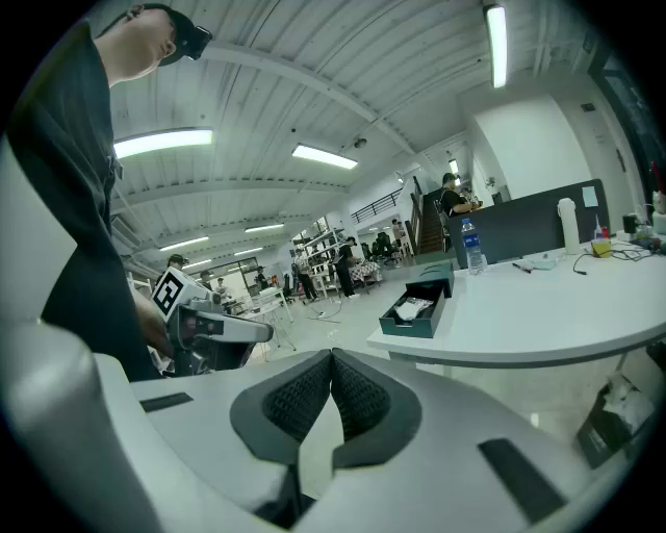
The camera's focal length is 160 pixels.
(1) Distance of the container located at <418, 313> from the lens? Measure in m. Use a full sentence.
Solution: As far as I can tell, the container located at <418, 313> is 0.40 meters from the camera.
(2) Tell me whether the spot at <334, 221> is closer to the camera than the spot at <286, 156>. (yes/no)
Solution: no
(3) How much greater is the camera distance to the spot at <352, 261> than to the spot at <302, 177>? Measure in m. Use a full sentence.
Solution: The depth offset of the spot at <352, 261> relative to the spot at <302, 177> is 0.64 meters.
